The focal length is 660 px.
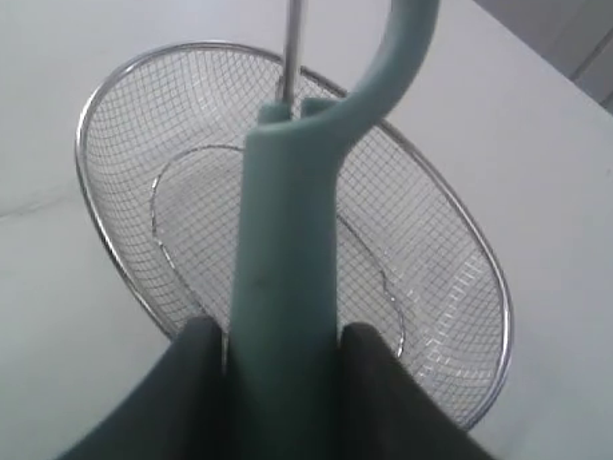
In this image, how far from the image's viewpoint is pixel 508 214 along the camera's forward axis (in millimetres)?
536

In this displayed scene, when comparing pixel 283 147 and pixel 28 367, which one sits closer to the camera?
pixel 283 147

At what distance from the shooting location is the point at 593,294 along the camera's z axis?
0.51 m

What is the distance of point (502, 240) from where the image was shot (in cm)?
52.0

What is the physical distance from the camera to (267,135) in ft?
0.38

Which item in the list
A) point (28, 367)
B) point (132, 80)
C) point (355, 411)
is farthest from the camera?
point (132, 80)

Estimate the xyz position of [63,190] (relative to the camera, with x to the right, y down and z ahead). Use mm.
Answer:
(-168, -27, 450)

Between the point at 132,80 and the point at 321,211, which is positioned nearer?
the point at 321,211

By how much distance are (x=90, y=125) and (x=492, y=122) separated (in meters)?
0.35

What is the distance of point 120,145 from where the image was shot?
1.459 feet

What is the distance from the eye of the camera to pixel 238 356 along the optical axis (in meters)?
0.11

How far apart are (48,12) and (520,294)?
1.438 feet

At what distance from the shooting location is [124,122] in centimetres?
44.7

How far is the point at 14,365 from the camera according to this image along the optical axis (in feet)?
1.25

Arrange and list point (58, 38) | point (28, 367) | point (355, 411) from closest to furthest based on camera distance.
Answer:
1. point (355, 411)
2. point (28, 367)
3. point (58, 38)

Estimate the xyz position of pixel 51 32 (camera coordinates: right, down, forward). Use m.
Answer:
(-0.208, -0.161, 0.526)

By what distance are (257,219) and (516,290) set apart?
1.381ft

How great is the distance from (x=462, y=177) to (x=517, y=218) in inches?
2.12

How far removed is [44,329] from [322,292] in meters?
0.33

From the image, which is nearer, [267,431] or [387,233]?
[267,431]

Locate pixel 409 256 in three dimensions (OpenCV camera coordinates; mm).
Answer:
(74, 19, 481)

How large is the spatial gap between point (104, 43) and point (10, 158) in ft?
0.45

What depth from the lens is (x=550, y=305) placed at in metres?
0.50
